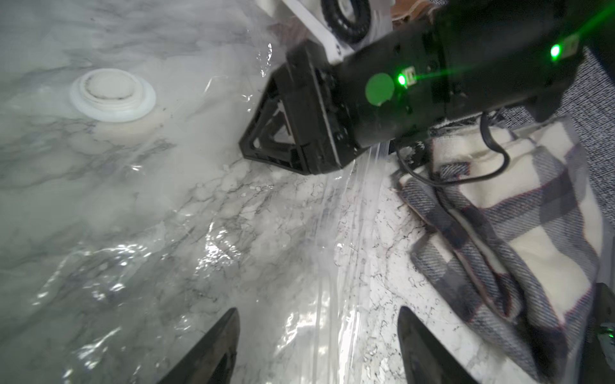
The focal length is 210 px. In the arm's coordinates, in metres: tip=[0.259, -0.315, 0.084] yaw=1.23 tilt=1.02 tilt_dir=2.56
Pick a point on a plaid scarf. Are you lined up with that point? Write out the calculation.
Plaid scarf: at (519, 233)
Going straight down, the gripper lands at: (276, 319)
Offset right in the picture ≈ 0.237 m
Offset up in the picture ≈ 0.074 m
Picture right, in the arm's axes = (cos(yaw), sin(yaw)) = (cos(1.23), sin(1.23)) = (0.334, 0.942)
Picture up, in the arm's axes = (-sin(yaw), cos(yaw)) = (-0.942, 0.334)
Move = offset right × picture right + offset up × picture up = 0.237 × (0.334, 0.942) + 0.074 × (-0.942, 0.334) = (0.009, 0.248) m
Goal = tip + move = (0.259, -0.315) + (0.009, 0.248) = (0.268, -0.067) m
Length of the move = √(0.009² + 0.248²) = 0.248 m
Lined up (within 0.02 m)? 0.248 ≥ 0.02, so no
